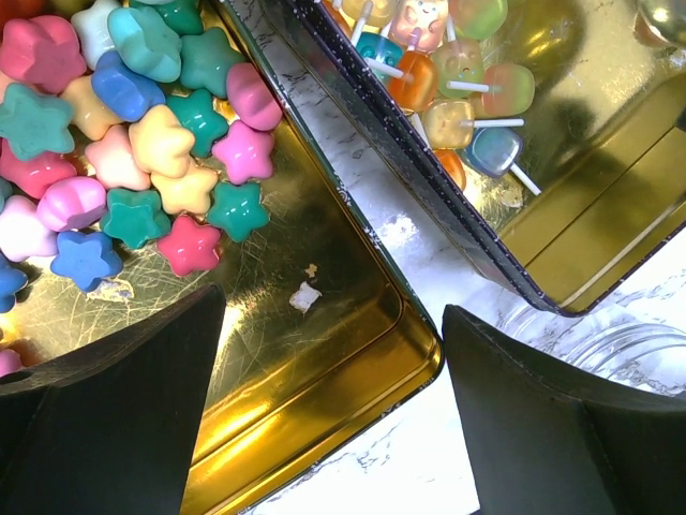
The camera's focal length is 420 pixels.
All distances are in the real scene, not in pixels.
The spot at pixel column 473, row 70 and the spot at pixel column 225, row 220 sit about 116mm from each other.
Measured from the camera, the spot at pixel column 85, row 487 is 72mm away.
Along the camera's viewing axis, the spot at pixel column 644, row 168 is 191mm out.
From where the picture was taken, the spot at pixel column 24, row 354 is about 170mm away.
Straight-line distance, the spot at pixel column 416, row 264 to the spot at pixel column 85, row 487: 154mm.
From the look of it, the spot at pixel column 416, row 264 is 199mm from the camera.
Measured from the camera, the spot at pixel column 225, row 220 is 162mm away.
The segment joining the spot at pixel column 644, row 168 and the spot at pixel column 316, row 58 has a length of 157mm.
